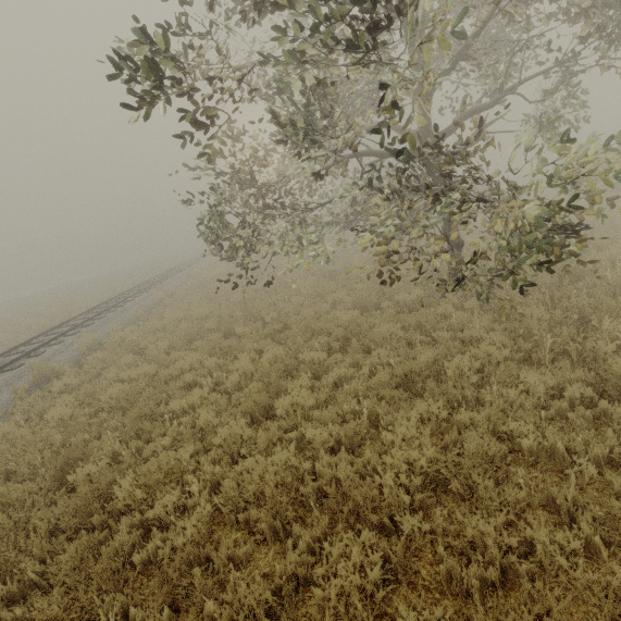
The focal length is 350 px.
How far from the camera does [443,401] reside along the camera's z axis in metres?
5.27

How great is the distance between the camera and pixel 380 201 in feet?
22.1

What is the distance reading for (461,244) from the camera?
9.90 metres

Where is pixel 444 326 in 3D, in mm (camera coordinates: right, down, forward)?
(3191, 386, 8201)

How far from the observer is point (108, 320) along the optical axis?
16363mm

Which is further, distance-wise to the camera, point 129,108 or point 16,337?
point 16,337

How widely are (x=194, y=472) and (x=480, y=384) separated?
196 inches

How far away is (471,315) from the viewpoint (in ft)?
27.3

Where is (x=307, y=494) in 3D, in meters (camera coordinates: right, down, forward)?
(-0.03, 2.35, 4.53)

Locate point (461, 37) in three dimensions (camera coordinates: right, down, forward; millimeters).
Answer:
(1308, -2356, 2906)

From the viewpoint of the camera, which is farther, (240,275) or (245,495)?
(240,275)

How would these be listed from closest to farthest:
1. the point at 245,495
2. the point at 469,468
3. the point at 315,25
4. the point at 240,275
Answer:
the point at 315,25 < the point at 469,468 < the point at 245,495 < the point at 240,275

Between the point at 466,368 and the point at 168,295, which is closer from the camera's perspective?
the point at 466,368

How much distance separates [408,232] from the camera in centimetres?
606

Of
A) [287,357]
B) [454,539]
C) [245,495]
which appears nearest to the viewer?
[454,539]

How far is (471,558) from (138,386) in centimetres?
779

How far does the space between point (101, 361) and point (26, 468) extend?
18.4ft

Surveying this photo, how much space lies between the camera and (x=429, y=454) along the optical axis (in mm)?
4189

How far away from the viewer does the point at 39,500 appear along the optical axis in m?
5.50

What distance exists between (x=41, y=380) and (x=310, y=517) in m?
10.2

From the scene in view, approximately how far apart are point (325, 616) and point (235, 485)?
6.38 ft

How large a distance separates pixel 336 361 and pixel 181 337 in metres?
5.98
